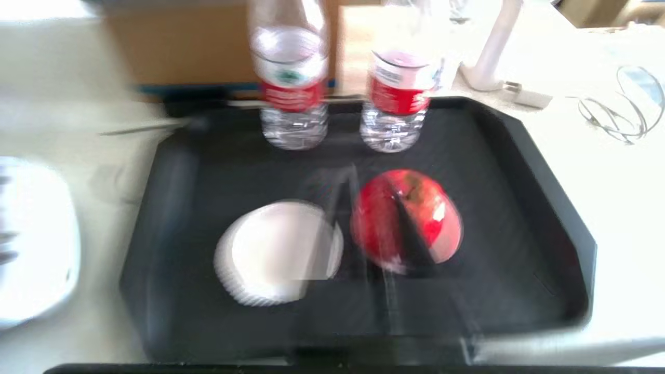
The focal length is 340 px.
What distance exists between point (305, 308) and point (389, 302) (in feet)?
0.262

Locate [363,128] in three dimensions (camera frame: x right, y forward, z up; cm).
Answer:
(3.9, 43.8, 7.9)

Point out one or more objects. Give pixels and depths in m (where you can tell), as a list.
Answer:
- white paper cup (275, 254)
- red fruit (377, 222): 0.311 m
- black tray (545, 208)

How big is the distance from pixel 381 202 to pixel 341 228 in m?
0.074

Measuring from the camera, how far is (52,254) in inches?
11.84

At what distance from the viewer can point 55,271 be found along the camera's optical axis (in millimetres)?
293

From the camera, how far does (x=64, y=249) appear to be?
0.311 m

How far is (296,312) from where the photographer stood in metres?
0.311

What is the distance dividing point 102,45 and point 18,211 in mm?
386

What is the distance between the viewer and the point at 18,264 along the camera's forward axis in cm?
28.6

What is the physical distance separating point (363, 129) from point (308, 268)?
7.89 inches

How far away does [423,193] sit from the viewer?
30.5cm

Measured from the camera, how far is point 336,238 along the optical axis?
356mm

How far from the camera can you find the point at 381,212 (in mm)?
309

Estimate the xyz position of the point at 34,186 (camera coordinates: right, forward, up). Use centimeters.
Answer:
(-29.8, 33.0, 0.1)
